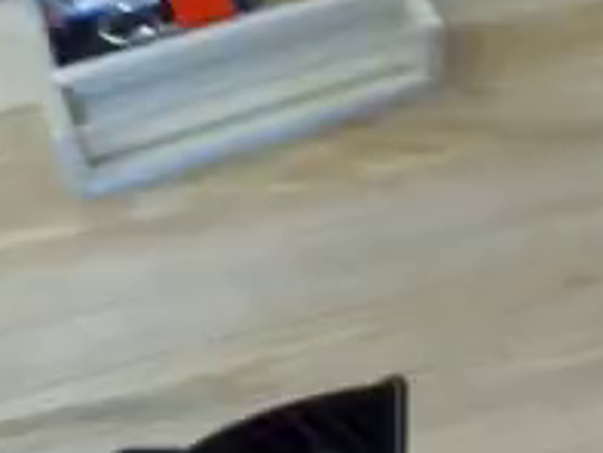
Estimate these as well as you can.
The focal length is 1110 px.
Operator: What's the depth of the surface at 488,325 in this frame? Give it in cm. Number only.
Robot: 46.5
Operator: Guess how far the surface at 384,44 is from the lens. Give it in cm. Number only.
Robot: 55.2
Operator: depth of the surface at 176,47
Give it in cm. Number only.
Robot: 53.6
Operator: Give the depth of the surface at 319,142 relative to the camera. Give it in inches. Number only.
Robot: 21.4
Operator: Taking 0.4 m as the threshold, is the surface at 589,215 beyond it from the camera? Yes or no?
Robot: yes
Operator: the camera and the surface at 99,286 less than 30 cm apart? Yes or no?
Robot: no
